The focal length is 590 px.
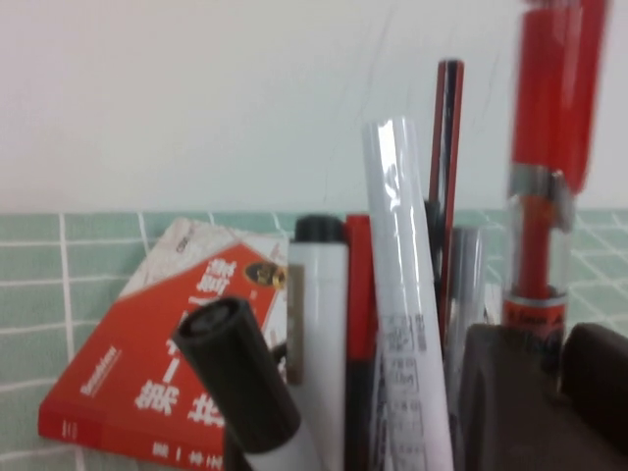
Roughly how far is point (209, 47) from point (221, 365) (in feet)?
0.978

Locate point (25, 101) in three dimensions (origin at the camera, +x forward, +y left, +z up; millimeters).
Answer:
(355, 167, 84)

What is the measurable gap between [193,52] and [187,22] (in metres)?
0.018

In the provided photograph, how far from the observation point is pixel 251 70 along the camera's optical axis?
1.265 ft

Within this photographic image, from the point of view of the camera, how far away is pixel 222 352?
112 millimetres

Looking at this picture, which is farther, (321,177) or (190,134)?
(321,177)

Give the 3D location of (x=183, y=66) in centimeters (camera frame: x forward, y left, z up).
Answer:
(37.1, 7.7, 11.0)

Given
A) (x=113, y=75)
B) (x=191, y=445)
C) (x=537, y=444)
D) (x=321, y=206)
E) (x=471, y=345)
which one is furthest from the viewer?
(x=321, y=206)

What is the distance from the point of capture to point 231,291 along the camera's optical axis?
33.1 centimetres

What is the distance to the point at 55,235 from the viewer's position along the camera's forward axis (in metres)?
0.380

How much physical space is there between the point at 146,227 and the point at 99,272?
0.206 ft

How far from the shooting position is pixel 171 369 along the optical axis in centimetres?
27.0

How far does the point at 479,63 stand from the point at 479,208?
0.136 metres

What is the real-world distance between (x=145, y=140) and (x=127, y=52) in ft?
0.192

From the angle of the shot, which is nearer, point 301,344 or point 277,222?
point 301,344

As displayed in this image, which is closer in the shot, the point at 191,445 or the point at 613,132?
the point at 191,445

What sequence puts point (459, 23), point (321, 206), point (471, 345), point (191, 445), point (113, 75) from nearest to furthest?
point (471, 345) < point (191, 445) < point (113, 75) < point (459, 23) < point (321, 206)

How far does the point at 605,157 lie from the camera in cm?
53.6

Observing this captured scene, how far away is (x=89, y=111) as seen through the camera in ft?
1.213

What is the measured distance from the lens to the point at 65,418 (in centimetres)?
24.1

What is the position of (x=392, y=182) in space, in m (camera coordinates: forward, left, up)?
(0.135, -0.019, 0.014)

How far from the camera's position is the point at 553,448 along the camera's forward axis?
69mm

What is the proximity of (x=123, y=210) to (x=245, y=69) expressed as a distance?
0.131 metres
